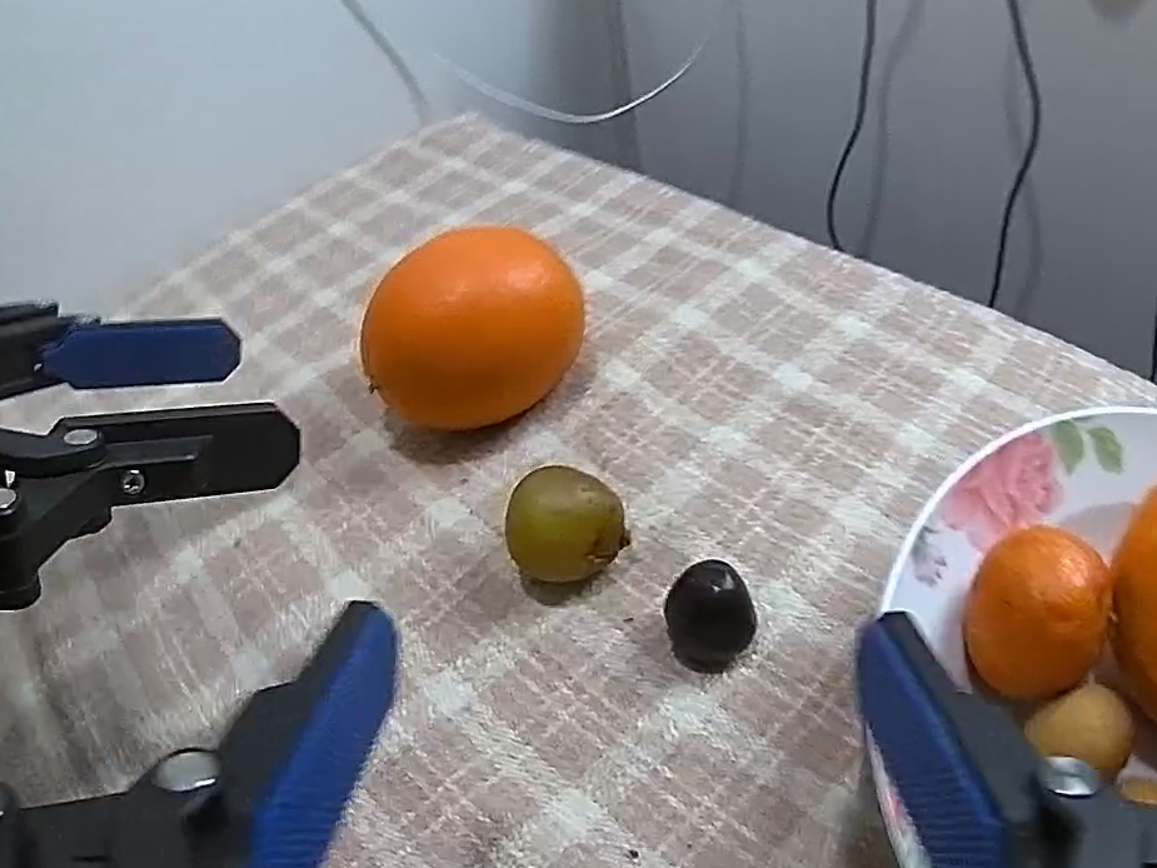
[INFO] the small dark fruit at (708, 608) ↔ the orange at (472, 330) distance: 10.9 cm
[INFO] the orange at (472, 330) grip opening: 7.4 cm
[INFO] the small dark fruit at (708, 608) grip opening: 2.2 cm
[INFO] greater camera distance (the orange at (472, 330), the flowered white plate at (1076, 472)): the orange
